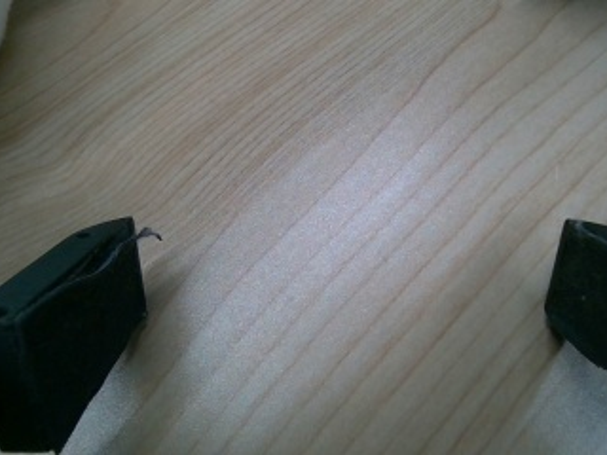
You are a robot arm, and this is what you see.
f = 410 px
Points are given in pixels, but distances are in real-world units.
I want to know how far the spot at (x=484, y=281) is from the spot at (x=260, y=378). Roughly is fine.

around 0.06 m

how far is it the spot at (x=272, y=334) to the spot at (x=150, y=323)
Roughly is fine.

around 0.03 m

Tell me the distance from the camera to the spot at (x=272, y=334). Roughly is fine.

around 0.09 m

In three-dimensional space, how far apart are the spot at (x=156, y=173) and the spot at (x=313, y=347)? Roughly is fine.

around 0.06 m

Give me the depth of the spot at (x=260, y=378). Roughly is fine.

around 0.09 m

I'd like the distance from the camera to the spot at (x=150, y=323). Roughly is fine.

around 0.09 m

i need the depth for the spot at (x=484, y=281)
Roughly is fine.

around 0.10 m

